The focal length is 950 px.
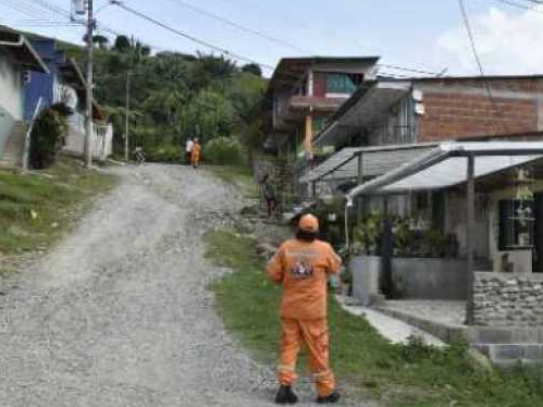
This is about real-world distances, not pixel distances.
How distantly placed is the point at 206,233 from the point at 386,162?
6540 millimetres

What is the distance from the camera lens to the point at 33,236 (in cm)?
2252

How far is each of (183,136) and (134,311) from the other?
44.5 meters

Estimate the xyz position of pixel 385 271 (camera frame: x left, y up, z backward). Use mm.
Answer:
(-2126, -1265, -17492)

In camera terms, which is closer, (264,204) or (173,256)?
(173,256)

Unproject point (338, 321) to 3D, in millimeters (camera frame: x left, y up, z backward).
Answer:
(-1008, -1765, -14058)

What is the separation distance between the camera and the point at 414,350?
11.9m

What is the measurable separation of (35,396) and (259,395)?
2111 mm

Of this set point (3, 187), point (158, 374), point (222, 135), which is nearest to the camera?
point (158, 374)

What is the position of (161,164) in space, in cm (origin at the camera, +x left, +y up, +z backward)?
(571, 201, -4954)

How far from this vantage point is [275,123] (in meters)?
49.1

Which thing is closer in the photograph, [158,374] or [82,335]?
[158,374]

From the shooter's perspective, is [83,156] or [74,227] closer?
[74,227]

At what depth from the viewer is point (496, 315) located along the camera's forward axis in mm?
12915

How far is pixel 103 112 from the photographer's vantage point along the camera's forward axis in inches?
2195

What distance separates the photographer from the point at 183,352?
11545 millimetres

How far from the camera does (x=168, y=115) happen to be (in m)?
63.7

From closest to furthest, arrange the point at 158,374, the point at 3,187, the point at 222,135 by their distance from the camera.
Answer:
the point at 158,374 → the point at 3,187 → the point at 222,135

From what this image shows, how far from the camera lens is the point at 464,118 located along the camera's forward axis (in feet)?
75.6

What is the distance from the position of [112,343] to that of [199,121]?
47185 millimetres

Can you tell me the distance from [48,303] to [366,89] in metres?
11.0

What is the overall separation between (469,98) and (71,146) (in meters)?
26.7

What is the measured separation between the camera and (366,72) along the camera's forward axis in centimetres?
4255
